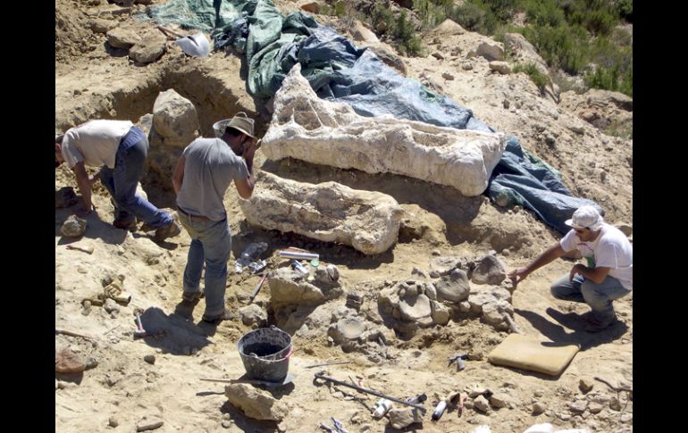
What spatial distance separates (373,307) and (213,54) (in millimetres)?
5081

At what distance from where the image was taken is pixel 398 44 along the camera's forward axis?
11242mm

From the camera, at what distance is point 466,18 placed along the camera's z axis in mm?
13141

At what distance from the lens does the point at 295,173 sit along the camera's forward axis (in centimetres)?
743

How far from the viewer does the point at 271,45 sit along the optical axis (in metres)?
8.97

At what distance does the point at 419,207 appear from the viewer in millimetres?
6922

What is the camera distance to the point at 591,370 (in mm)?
4855

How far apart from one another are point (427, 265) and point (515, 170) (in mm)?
1834

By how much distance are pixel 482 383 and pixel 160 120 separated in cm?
497

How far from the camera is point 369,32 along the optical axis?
35.4 feet

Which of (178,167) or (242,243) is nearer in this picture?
(178,167)

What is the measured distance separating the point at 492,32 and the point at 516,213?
7021mm

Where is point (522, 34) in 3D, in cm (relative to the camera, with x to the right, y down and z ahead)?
(351, -359, 1353)

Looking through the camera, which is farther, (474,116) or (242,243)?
(474,116)

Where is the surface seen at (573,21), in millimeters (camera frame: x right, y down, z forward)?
(5095, -4331, 15258)

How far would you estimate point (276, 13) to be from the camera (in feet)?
31.5

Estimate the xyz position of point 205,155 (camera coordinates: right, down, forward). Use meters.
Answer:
(-1.03, -0.45, 5.08)

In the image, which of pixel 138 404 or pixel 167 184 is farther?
pixel 167 184

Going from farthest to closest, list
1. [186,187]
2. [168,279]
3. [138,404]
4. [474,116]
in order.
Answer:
1. [474,116]
2. [168,279]
3. [186,187]
4. [138,404]

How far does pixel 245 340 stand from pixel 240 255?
1.91 meters

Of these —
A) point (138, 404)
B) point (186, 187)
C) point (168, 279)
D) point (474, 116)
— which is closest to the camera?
point (138, 404)

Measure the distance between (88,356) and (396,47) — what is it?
7919 mm

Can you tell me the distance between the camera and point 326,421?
14.2ft
